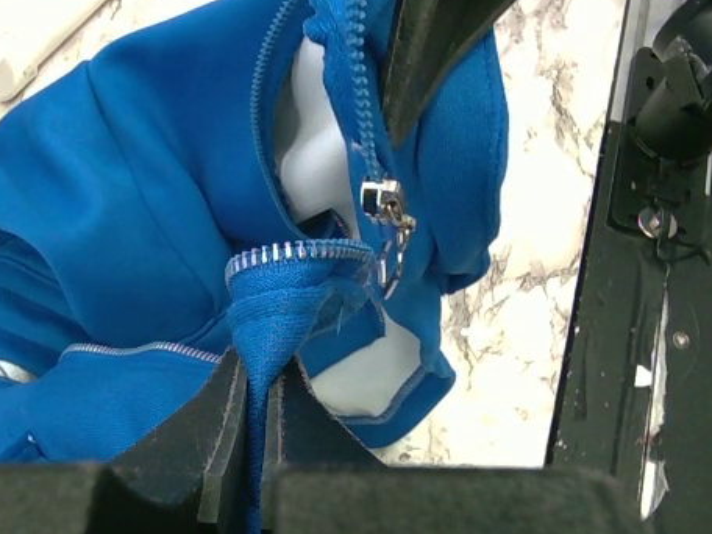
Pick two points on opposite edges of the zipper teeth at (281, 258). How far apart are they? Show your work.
Physical size ≈ 3.0 cm
Endpoints: (226, 267), (365, 247)
Apparent size = √((365 − 226)² + (267 − 247)²) = 140 px
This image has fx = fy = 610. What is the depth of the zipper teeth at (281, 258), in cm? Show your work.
Depth = focal length × physical size ÷ apparent size = 610 × 3.0 ÷ 140 = 13.1 cm
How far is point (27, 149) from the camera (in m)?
0.359
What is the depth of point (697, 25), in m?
0.411
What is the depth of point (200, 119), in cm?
36.1
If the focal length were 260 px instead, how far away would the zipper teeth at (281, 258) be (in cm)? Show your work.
Depth = focal length × physical size ÷ apparent size = 260 × 3.0 ÷ 140 = 5.6 cm
